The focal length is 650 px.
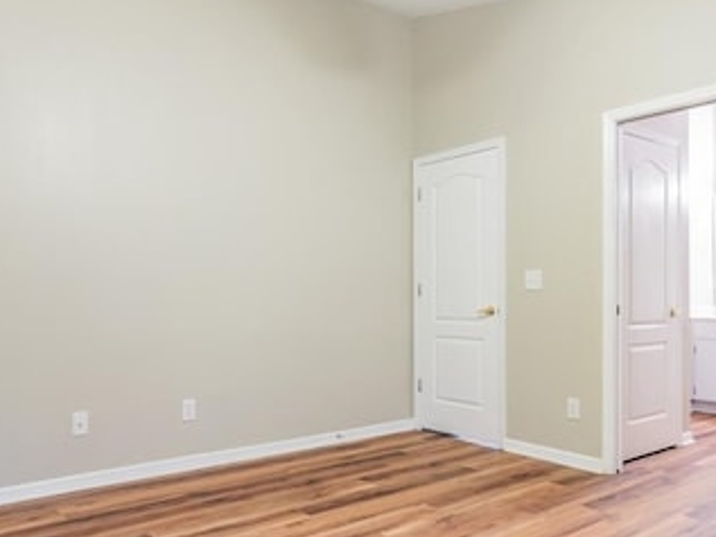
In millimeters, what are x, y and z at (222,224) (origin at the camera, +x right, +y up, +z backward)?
(-819, 256, -4026)

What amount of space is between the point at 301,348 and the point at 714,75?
2858 mm

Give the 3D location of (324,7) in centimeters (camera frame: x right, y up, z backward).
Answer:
(-22, 176, -458)

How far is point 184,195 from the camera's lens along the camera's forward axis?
3.89 metres

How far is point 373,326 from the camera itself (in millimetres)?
4718

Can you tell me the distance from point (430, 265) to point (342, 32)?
175cm

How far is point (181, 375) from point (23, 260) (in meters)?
1.04

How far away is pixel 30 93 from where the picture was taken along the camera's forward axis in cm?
339

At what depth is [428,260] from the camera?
4868 millimetres

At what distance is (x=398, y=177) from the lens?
4.95 meters

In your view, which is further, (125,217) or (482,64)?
(482,64)

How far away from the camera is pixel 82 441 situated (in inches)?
135

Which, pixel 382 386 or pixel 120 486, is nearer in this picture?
pixel 120 486

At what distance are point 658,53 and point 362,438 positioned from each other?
9.97 ft

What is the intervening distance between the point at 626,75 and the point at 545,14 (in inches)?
29.0

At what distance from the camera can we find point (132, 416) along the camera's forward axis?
142 inches

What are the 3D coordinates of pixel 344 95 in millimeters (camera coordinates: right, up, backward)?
(-84, 1198, -4670)

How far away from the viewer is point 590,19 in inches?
153

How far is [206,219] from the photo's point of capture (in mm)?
3965

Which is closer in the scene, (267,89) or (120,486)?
(120,486)

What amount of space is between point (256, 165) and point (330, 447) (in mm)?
1918
